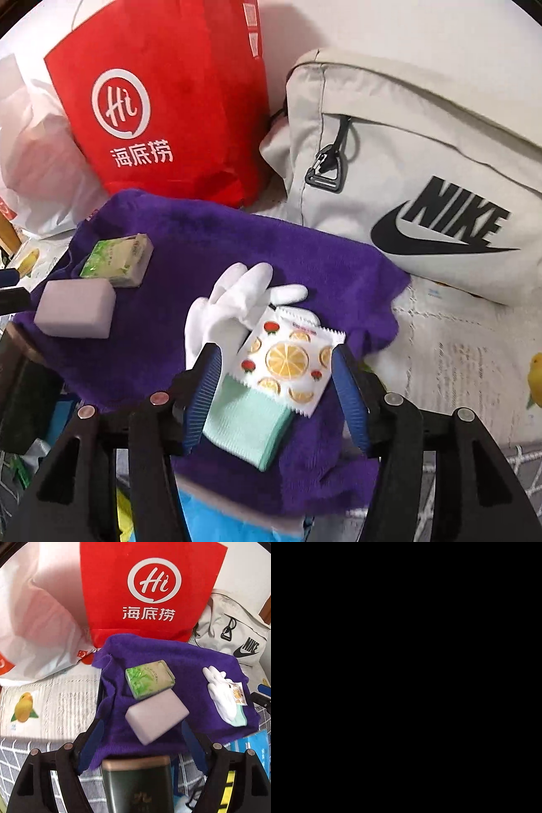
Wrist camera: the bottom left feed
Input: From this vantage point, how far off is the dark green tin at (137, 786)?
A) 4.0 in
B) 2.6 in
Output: A
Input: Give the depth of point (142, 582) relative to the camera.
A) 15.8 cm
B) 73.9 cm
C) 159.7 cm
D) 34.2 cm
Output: A
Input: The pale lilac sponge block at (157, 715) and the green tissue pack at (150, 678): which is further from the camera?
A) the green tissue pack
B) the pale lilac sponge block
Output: A
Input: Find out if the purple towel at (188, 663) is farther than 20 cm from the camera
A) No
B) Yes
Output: B
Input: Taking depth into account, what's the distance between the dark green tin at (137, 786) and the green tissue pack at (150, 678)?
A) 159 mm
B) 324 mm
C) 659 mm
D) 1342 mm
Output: A
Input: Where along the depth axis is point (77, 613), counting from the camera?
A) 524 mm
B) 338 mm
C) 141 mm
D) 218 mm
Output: D
